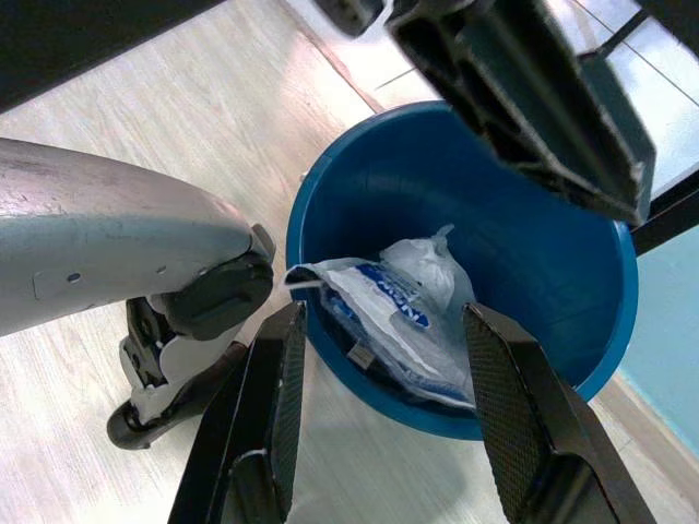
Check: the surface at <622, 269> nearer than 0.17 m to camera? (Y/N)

N

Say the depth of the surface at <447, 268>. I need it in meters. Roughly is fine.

0.47 m

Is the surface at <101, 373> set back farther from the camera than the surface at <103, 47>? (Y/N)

N

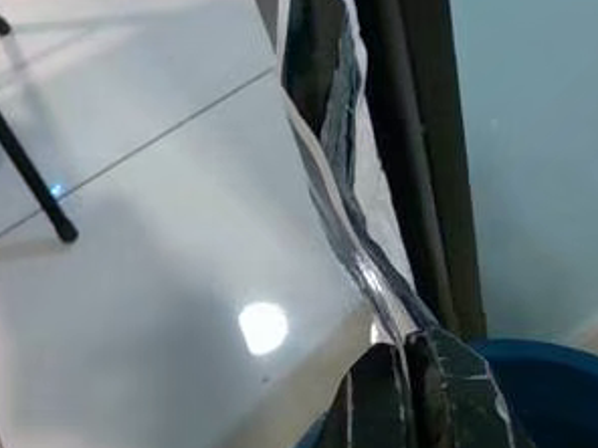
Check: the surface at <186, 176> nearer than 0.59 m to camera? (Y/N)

N

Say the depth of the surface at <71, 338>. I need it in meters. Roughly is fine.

0.97 m

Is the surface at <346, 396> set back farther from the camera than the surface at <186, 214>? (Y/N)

N

